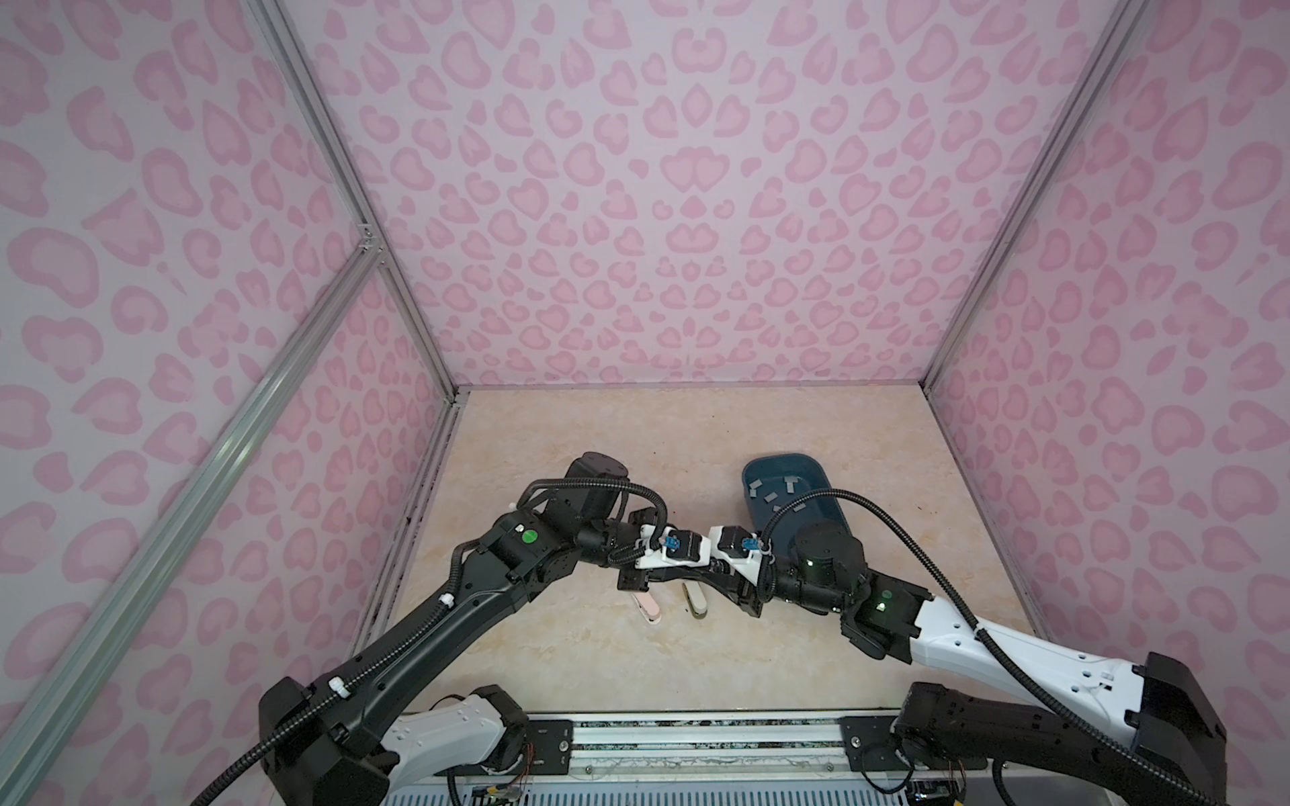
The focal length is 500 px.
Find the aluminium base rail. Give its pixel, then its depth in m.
(878, 748), 0.744 m
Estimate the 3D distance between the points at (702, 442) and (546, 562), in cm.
66.3
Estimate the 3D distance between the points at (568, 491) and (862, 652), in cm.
38.1
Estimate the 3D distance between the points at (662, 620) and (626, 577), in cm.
28.5
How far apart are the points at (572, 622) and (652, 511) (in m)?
0.37
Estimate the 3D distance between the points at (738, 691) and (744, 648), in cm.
6.7
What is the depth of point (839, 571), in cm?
55.6
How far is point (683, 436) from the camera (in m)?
1.14
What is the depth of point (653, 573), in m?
0.60
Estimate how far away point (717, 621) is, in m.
0.87
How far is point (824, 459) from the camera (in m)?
1.10
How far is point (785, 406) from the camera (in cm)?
119.3
